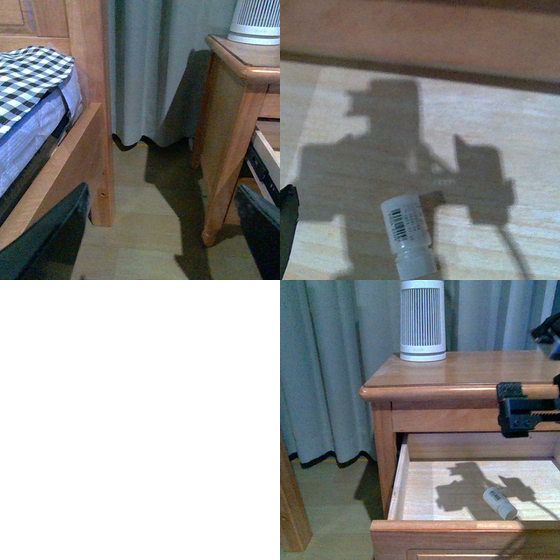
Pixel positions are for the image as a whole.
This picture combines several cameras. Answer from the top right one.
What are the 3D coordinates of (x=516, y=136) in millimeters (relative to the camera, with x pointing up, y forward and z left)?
(3, 290, -83)

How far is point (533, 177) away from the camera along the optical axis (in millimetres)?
277

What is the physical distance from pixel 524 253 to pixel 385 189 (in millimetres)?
118

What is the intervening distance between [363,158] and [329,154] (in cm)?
3.1

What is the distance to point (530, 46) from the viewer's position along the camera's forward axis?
0.164m

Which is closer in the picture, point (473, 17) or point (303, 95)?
point (473, 17)

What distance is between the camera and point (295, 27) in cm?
18.3

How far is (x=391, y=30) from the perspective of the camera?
0.561 ft

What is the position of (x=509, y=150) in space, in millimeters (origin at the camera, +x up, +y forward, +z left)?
(-9, 286, -76)

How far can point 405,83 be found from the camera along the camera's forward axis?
0.312m

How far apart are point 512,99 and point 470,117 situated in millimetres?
42

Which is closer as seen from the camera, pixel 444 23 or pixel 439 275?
pixel 444 23

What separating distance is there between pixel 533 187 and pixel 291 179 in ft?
0.664

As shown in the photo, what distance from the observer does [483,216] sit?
26.6cm

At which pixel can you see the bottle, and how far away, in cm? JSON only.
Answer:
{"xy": [407, 237], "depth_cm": 23.5}

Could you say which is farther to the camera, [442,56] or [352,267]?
[352,267]

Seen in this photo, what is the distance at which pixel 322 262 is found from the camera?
258mm

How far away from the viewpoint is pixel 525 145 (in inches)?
11.29
